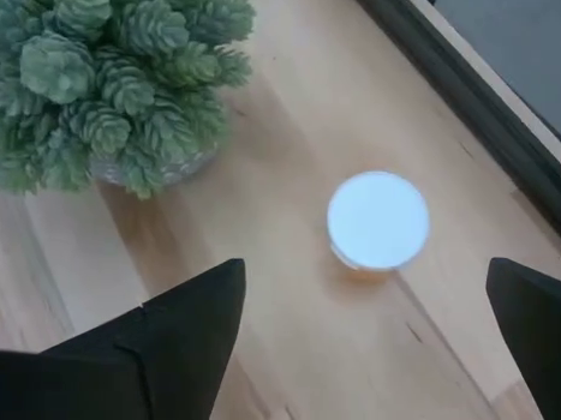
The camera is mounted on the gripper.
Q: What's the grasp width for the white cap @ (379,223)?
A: About 4.3 cm.
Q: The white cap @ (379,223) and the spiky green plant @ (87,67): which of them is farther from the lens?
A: Probably the white cap.
